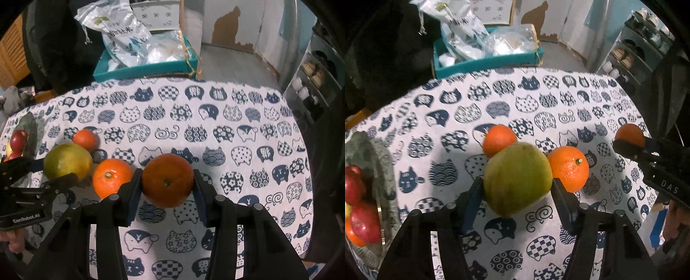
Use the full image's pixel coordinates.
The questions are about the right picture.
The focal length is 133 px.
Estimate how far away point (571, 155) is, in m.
0.148
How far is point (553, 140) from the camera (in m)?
0.214
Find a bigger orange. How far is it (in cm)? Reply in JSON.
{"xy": [569, 168], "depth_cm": 14.2}
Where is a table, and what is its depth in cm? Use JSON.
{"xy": [474, 103], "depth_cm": 20.5}
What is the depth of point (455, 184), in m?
0.146
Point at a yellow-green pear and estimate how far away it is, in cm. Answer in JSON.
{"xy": [517, 180], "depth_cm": 9.2}
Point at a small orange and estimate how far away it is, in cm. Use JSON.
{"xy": [499, 140], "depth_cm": 15.2}
